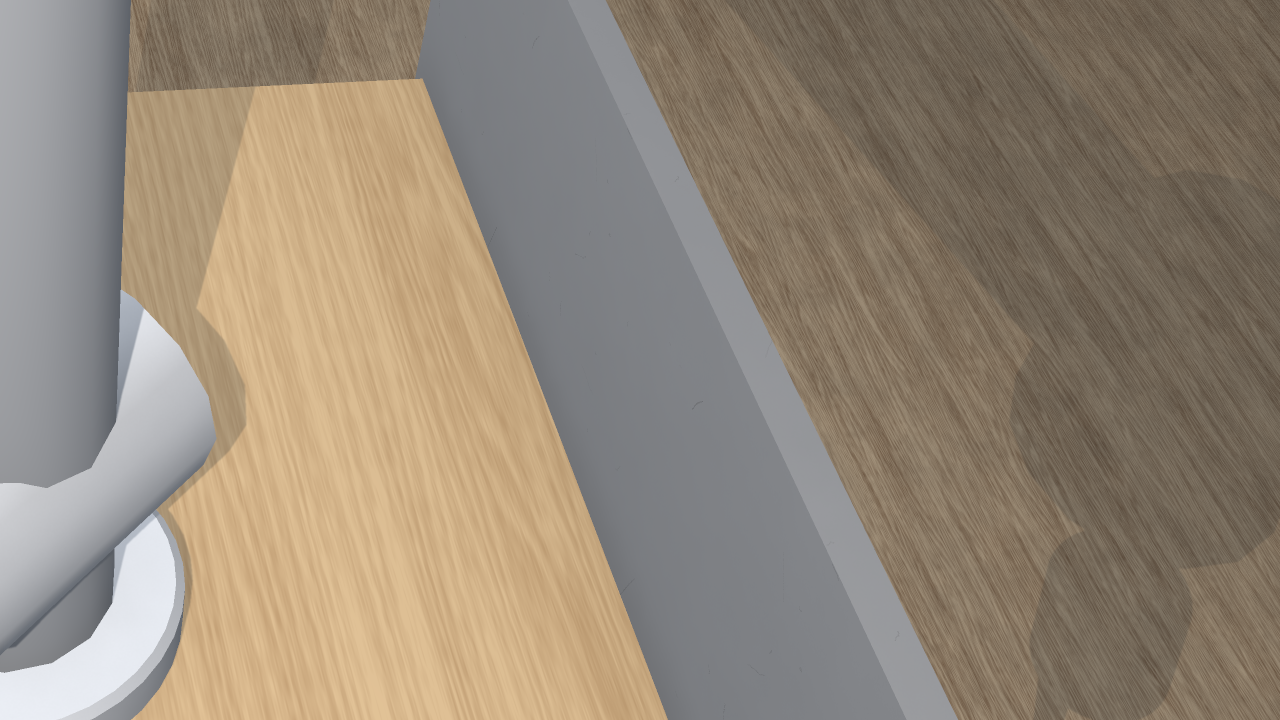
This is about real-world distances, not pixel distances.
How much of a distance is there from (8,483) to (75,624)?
12.4cm

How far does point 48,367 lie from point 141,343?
0.292 ft

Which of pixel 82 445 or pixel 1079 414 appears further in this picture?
pixel 1079 414

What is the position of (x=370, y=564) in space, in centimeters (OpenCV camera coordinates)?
(-13.3, 10.1, 77.9)

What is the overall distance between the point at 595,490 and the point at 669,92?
1307 mm

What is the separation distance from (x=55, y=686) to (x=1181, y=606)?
1372mm

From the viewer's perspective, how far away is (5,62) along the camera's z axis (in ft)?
1.350

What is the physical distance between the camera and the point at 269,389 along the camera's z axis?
0.828m

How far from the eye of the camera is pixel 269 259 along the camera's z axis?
88.2 centimetres

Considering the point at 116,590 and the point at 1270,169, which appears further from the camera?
the point at 1270,169

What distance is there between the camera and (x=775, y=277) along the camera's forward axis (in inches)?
74.62

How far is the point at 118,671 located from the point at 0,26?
0.355 m

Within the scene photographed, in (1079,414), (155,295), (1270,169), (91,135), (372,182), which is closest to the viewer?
(91,135)

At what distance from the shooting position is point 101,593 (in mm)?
670

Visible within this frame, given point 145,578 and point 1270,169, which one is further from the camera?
point 1270,169

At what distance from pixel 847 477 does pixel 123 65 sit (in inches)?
53.08

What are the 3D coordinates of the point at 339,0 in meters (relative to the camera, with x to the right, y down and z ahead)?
(-0.380, -0.455, 2.002)

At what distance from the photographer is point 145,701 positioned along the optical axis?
69.8 cm

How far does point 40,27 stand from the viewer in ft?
1.337

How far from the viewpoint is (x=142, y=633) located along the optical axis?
27.11 inches

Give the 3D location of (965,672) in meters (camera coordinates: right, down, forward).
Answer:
(0.331, 0.318, 1.611)

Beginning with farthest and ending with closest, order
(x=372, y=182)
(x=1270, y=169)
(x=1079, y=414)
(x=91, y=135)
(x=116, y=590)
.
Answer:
(x=1270, y=169) → (x=1079, y=414) → (x=372, y=182) → (x=116, y=590) → (x=91, y=135)

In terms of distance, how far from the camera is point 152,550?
0.715 meters
